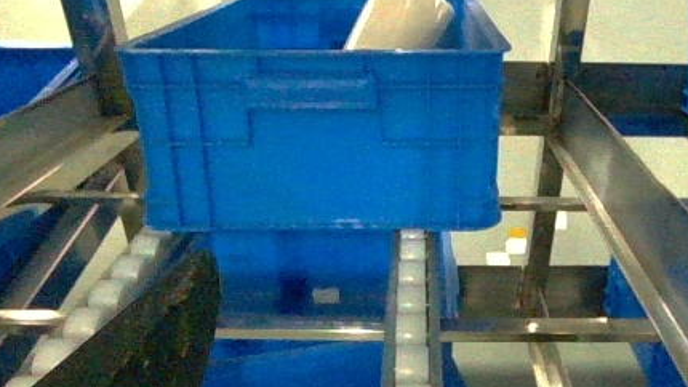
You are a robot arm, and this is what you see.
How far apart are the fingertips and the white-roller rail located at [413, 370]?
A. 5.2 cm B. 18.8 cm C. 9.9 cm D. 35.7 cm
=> D. 35.7 cm
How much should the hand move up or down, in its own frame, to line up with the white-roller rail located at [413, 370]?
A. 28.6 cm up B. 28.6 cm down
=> B. 28.6 cm down
